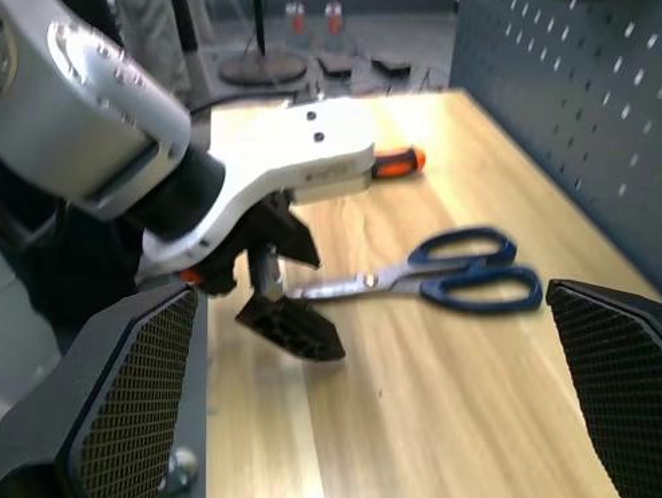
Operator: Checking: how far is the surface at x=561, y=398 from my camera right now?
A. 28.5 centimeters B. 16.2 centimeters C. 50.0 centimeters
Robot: A
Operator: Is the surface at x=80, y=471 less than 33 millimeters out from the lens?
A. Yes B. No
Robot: B
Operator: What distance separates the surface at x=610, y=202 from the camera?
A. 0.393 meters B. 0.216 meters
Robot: A
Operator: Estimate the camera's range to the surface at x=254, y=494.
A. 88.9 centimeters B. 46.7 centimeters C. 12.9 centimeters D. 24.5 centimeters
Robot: D
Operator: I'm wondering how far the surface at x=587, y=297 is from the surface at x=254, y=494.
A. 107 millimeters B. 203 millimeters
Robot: B
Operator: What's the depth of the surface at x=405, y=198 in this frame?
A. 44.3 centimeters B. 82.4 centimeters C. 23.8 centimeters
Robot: A
